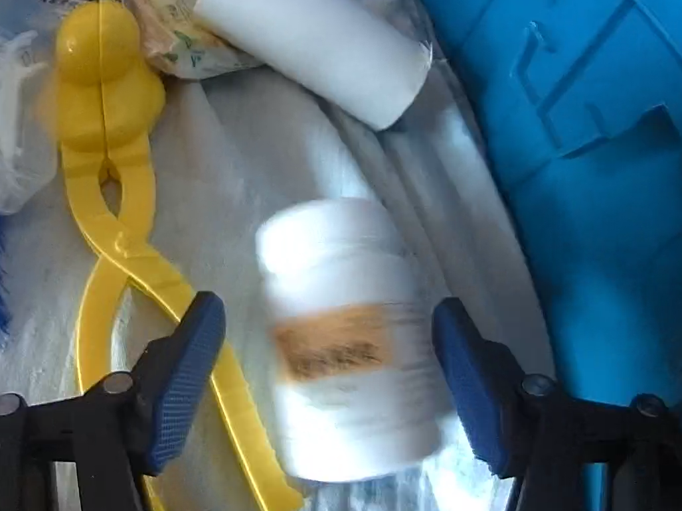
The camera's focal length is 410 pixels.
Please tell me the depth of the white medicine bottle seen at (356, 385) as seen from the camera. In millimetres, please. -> 96 mm.
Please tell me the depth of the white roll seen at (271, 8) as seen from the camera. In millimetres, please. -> 149 mm.
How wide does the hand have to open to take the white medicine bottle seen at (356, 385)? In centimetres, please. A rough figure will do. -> 4 cm.
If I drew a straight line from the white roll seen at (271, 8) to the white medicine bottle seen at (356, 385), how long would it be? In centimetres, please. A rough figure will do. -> 14 cm.
